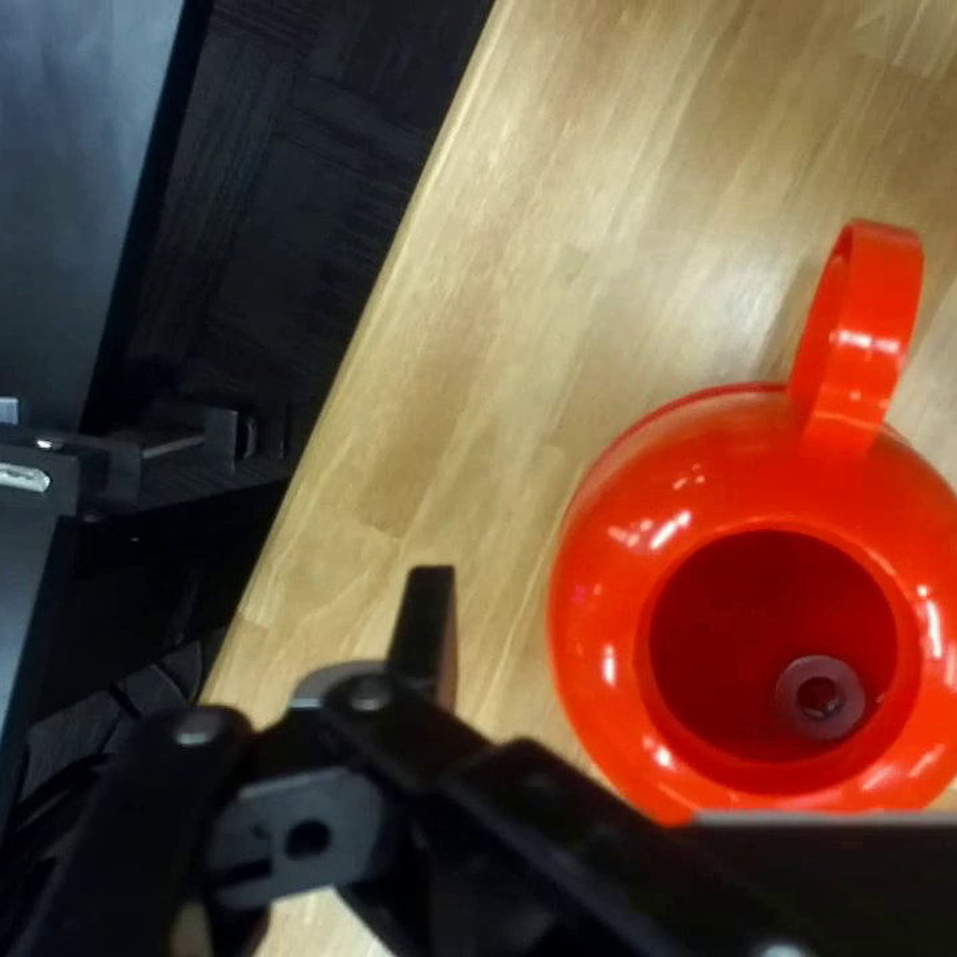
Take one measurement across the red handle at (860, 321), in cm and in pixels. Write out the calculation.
Real size ≈ 4.6 cm
Edges: (821, 452), (890, 226)
Size in pixels = √((890 - 821)² + (452 - 226)²) = 236 px
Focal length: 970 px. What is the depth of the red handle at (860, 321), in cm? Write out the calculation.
Distance = focal length × real size / size in pixels = 970 × 4.6 / 236 = 18.9 cm
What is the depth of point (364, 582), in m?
0.295
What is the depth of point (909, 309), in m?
0.178
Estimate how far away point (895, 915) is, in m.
0.084
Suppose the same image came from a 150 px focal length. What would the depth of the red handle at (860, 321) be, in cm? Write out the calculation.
Distance = focal length × real size / size in pixels = 150 × 4.6 / 236 = 2.9 cm
